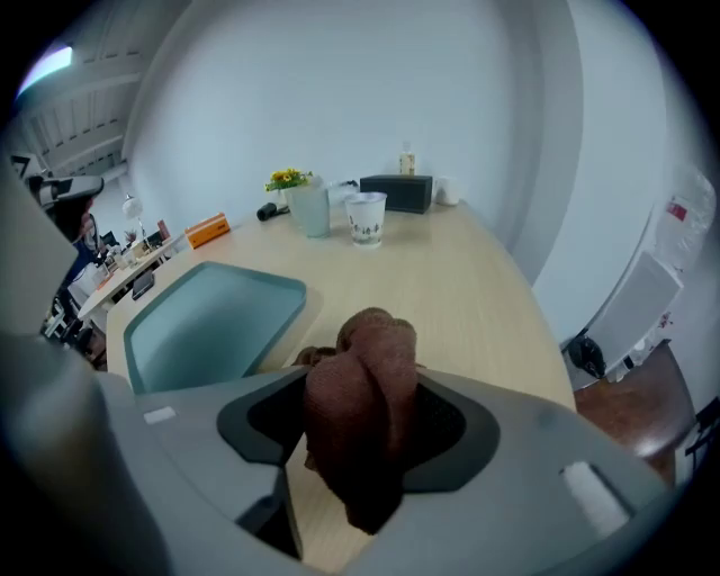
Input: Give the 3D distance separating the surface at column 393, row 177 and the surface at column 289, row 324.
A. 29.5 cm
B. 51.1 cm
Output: B. 51.1 cm
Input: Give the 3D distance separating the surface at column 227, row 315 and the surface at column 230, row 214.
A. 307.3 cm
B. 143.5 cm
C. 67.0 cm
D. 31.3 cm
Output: B. 143.5 cm
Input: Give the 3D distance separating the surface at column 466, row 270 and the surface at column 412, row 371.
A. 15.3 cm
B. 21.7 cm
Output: B. 21.7 cm
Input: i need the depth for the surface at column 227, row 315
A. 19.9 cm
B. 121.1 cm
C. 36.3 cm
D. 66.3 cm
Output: A. 19.9 cm
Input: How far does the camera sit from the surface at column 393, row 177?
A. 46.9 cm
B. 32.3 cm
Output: A. 46.9 cm
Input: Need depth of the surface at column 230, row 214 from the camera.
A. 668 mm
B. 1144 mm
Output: B. 1144 mm
